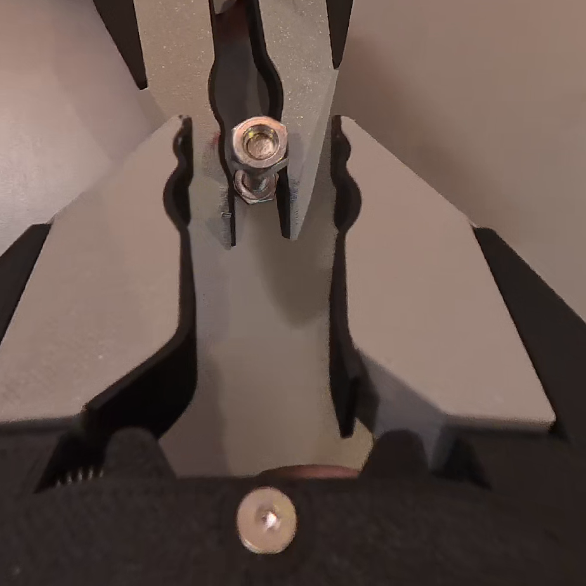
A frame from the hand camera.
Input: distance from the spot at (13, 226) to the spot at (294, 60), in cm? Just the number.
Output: 15.7
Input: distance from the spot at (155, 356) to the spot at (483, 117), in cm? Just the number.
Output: 25.3
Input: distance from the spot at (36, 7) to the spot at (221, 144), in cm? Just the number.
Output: 18.3
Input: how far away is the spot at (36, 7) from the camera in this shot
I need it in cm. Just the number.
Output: 25.0
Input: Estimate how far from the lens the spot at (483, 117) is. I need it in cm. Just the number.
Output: 26.8
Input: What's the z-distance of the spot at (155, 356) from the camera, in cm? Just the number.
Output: 7.3
